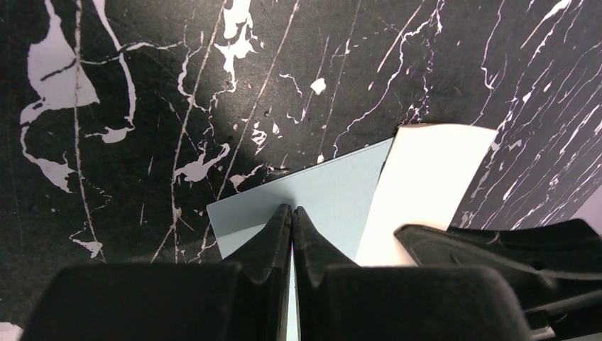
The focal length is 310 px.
Is pixel x=155, y=175 located more distant from the camera compared to pixel x=67, y=50? True or false?
Answer:
True
Depth reading at pixel x=398, y=56 in millimeters? Roughly is fine. Reply in plain English.
Answer:
Estimated at 128 mm.
Depth of pixel x=554, y=136 from the viewer in millimeters? Roughly is fine. Reply in plain English.
Answer:
269 mm.
Identify the one closer to the camera: pixel x=507, y=212 or pixel x=473, y=123. Reply in plain English.
Answer:
Pretty sure it's pixel x=473, y=123.
I'd like to know the distance between pixel x=473, y=123 and pixel x=155, y=175. (Unit: millimeters) Roughly is fine. Reply in plain English.
Answer:
It comes to 183 mm.
how far between pixel x=174, y=56 and pixel x=554, y=136
(Unit: millimeters) Roughly is fine. Reply in plain English.
Answer:
I'd say 321 mm.
